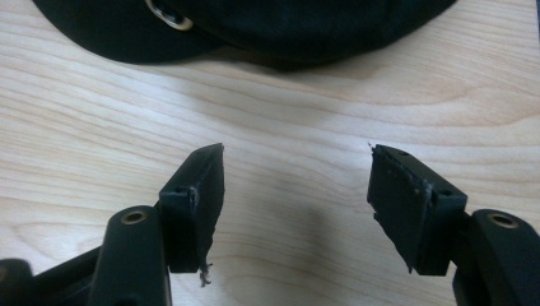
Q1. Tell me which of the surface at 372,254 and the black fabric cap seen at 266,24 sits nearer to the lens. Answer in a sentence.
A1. Between the surface at 372,254 and the black fabric cap seen at 266,24, the one that comes first in depth is the black fabric cap seen at 266,24.

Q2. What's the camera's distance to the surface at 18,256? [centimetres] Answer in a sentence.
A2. Measured from the camera, the surface at 18,256 is 12.5 cm away.

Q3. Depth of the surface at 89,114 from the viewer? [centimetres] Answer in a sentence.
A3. The surface at 89,114 lies at roughly 14.6 cm from the camera.

